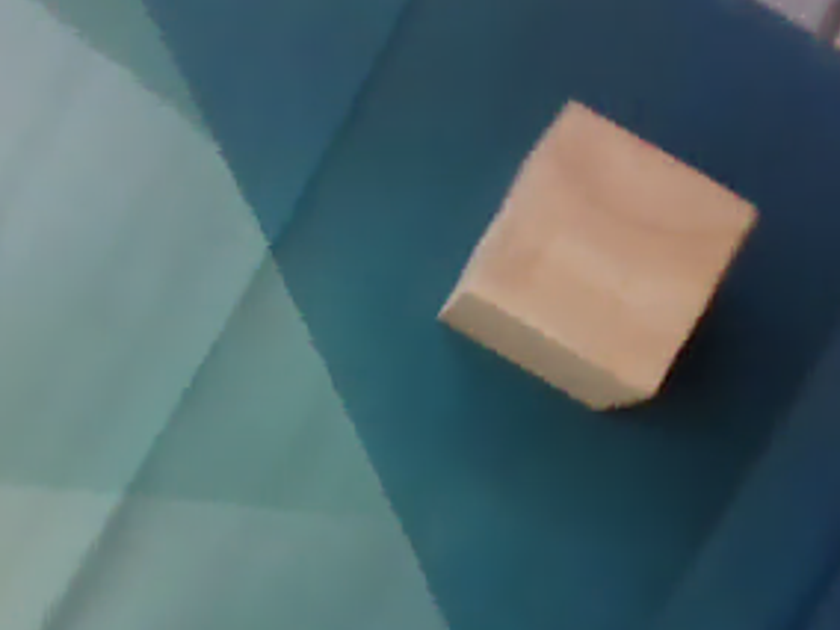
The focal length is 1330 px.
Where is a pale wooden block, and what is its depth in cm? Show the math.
Pixel: (616, 232)
Opposite edges: (502, 207), (696, 320)
Span in pixels = sqrt((696 - 502)^2 + (320 - 207)^2) = 225 px
Physical span ≈ 6.1 cm
Distance = focal length * physical span / span in pixels = 1330 * 6.1 / 225 = 36.1 cm
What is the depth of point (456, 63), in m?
0.418
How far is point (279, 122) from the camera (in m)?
0.414
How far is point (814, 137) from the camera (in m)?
0.425
